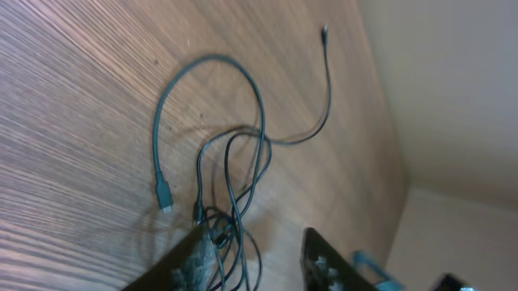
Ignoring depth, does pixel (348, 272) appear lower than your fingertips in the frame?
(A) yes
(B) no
A
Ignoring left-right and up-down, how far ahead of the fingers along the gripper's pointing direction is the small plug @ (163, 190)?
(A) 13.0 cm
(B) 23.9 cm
A
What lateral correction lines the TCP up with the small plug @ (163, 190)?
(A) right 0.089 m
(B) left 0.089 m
B
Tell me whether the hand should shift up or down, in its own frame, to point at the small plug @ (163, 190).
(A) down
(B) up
A
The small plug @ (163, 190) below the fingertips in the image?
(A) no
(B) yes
A
